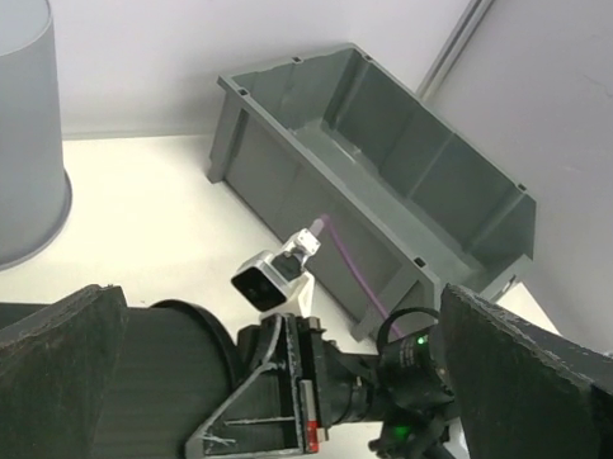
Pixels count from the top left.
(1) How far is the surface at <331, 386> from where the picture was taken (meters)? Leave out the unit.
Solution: 0.414
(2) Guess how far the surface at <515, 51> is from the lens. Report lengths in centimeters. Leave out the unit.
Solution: 92.8
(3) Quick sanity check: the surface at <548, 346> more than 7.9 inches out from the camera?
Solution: no
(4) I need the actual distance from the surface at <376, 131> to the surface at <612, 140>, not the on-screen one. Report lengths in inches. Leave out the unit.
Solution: 13.8
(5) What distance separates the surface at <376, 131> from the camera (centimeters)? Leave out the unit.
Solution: 93.5
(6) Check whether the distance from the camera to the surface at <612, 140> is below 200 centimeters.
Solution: yes
